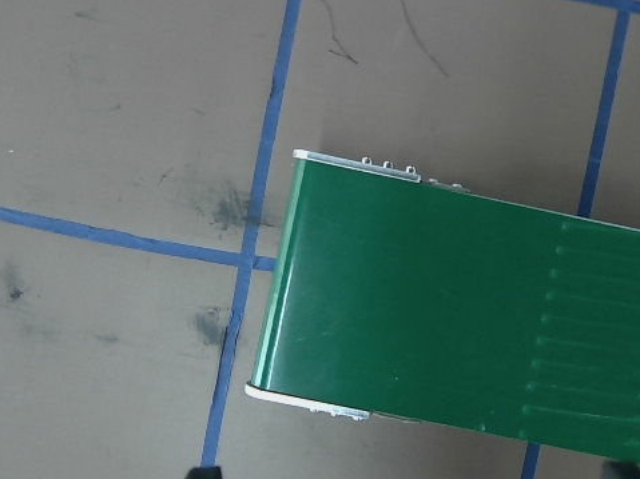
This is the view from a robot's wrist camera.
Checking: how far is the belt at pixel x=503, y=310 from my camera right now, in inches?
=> Approximately 15.3 inches
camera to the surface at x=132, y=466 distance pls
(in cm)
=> Approximately 47.5 centimetres
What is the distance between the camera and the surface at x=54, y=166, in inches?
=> Approximately 18.6 inches
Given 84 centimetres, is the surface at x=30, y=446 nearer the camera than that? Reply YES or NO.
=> YES
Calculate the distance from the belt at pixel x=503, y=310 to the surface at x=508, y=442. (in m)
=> Approximately 0.132 metres
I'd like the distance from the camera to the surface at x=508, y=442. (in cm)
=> Approximately 45.9 centimetres
